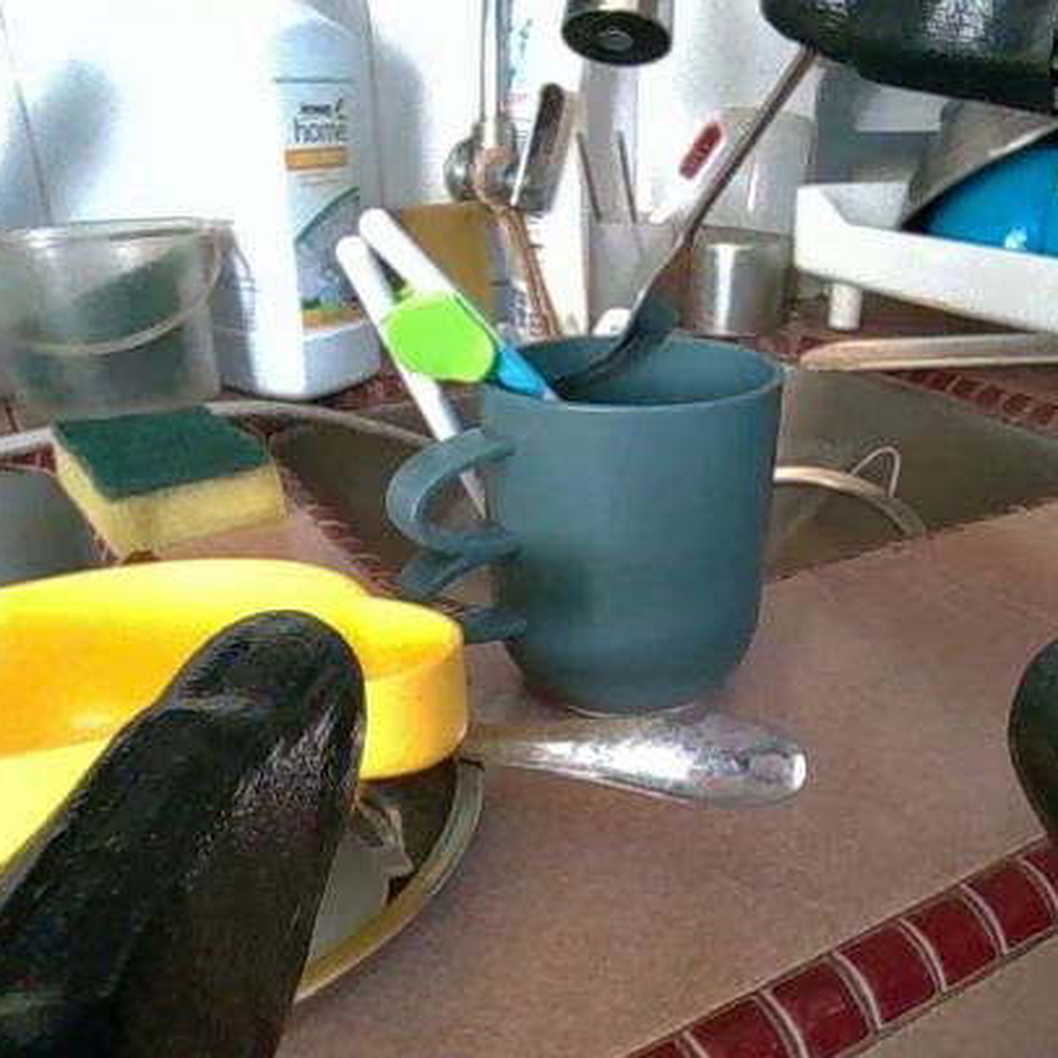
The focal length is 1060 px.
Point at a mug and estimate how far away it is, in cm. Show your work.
Location: (629, 491)
Edge pixels: (386, 498), (764, 538)
Size in the image = √((764 − 386)² + (538 − 498)²) = 380 px
True size ≈ 10.1 cm
Distance = focal length × true size / size in the image = 1060 × 10.1 / 380 = 28.2 cm
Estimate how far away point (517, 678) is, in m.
0.306
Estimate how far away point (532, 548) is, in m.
0.272
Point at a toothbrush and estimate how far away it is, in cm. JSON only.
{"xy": [358, 261], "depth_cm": 25.5}
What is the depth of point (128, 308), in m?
0.498
